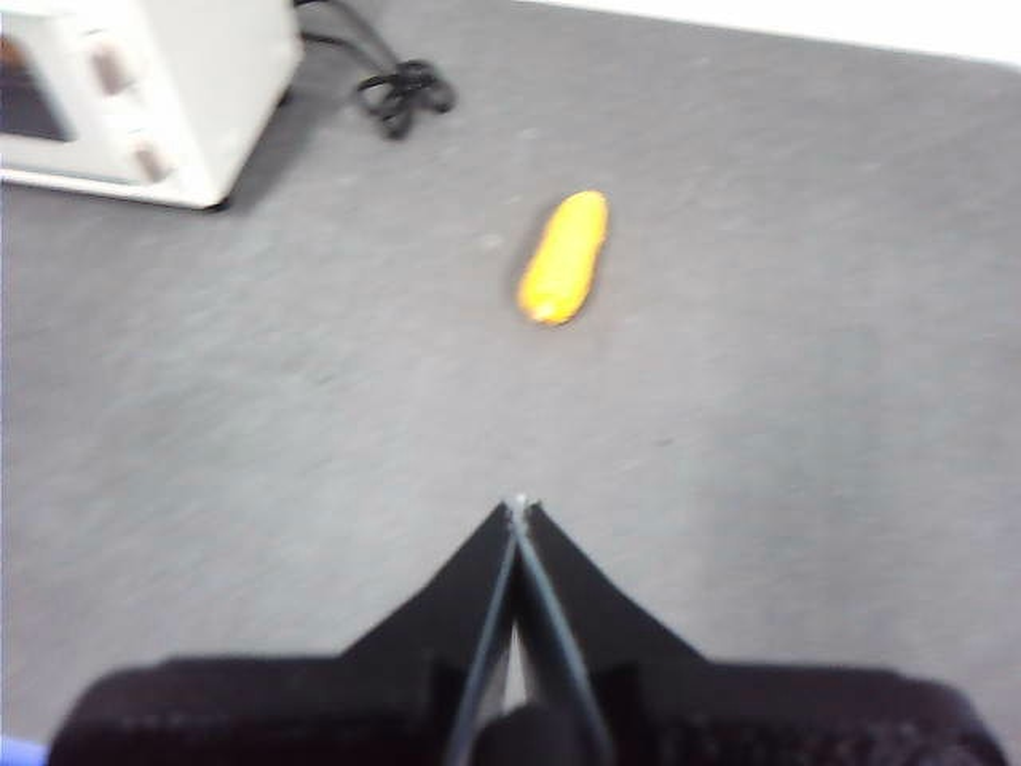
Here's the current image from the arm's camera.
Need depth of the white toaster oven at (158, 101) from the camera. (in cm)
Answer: 48.6 centimetres.
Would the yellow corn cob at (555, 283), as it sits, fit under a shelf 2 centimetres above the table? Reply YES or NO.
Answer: NO.
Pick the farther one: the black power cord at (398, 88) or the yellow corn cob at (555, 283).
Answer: The black power cord.
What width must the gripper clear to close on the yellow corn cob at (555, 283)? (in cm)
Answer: 4.7 centimetres.
